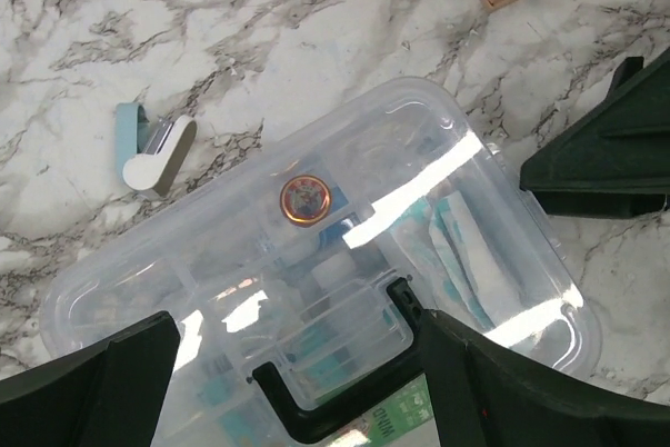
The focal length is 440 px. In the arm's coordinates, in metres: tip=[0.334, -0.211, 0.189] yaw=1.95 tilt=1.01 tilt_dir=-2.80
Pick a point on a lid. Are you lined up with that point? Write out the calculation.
Lid: pixel (271, 265)
Going straight down, the gripper lands at: (296, 321)
Gap right in the image ≈ -0.011 m
Gap up in the image ≈ 0.025 m
Image right, in the arm's axes = (cos(yaw), sin(yaw)) = (cos(1.95), sin(1.95)) = (-0.370, 0.929)
Image up, in the arm's axes = (-sin(yaw), cos(yaw)) = (-0.929, -0.370)
Move = gap right * image right + gap up * image up = -0.011 * (-0.370, 0.929) + 0.025 * (-0.929, -0.370) = (-0.019, -0.019) m
New position = tip + move = (0.334, -0.211) + (-0.019, -0.019) = (0.315, -0.230) m
Length of the move = sqrt((-0.019)^2 + (-0.019)^2) = 0.027 m
Lined up (within 0.02 m)? 0.027 >= 0.02, so no
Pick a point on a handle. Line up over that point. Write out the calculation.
Handle: pixel (308, 426)
Going straight down, the gripper lands at: (296, 321)
Gap right in the image ≈ 0.005 m
Gap up in the image ≈ -0.045 m
Image right, in the arm's axes = (cos(yaw), sin(yaw)) = (cos(1.95), sin(1.95)) = (-0.370, 0.929)
Image up, in the arm's axes = (-sin(yaw), cos(yaw)) = (-0.929, -0.370)
Move = gap right * image right + gap up * image up = 0.005 * (-0.370, 0.929) + (-0.045) * (-0.929, -0.370) = (0.040, 0.021) m
New position = tip + move = (0.334, -0.211) + (0.040, 0.021) = (0.374, -0.190) m
Length of the move = sqrt(0.040^2 + 0.021^2) = 0.045 m
Lined up already (within 0.02 m)? 0.045 >= 0.02, so no
